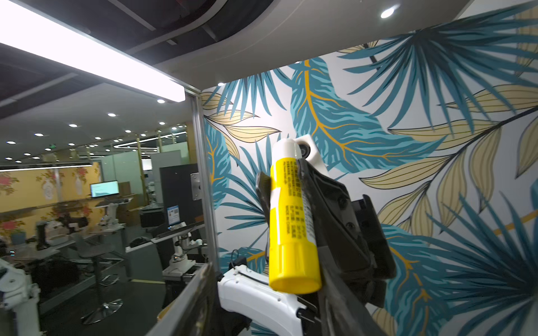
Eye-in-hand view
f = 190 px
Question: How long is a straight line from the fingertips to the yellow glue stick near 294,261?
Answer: 21 mm

